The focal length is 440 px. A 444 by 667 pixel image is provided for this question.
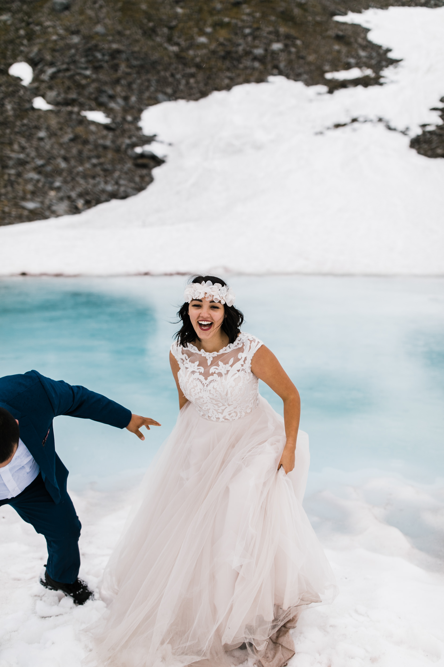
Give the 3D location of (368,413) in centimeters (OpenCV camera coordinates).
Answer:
(188, 102, 569)

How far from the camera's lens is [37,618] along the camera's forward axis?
7.66ft

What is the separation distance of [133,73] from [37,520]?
2501 cm

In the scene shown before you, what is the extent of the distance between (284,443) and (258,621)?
80cm

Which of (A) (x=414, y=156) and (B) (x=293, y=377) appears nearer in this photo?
(B) (x=293, y=377)

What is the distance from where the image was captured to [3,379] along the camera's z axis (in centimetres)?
197

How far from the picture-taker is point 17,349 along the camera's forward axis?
7.31m

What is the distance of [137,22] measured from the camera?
24.6 meters

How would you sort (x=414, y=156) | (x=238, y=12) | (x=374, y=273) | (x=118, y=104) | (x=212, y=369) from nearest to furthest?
(x=212, y=369) → (x=374, y=273) → (x=414, y=156) → (x=118, y=104) → (x=238, y=12)

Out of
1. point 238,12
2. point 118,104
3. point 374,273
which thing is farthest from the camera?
point 238,12

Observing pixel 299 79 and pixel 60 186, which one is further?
pixel 299 79

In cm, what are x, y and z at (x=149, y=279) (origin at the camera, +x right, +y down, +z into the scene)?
(-189, -140, 1162)

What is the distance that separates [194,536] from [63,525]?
67 centimetres

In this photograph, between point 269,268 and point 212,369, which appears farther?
point 269,268

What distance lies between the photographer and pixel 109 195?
18.0 metres

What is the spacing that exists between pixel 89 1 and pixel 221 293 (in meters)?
29.9

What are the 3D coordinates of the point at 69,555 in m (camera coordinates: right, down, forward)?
(-0.80, 1.16, 2.32)

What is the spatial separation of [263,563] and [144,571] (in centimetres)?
65

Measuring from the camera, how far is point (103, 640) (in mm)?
2158

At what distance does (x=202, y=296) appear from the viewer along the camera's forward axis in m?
2.24

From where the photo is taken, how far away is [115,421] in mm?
2350

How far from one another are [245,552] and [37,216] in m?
16.5

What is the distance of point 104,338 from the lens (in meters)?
8.08
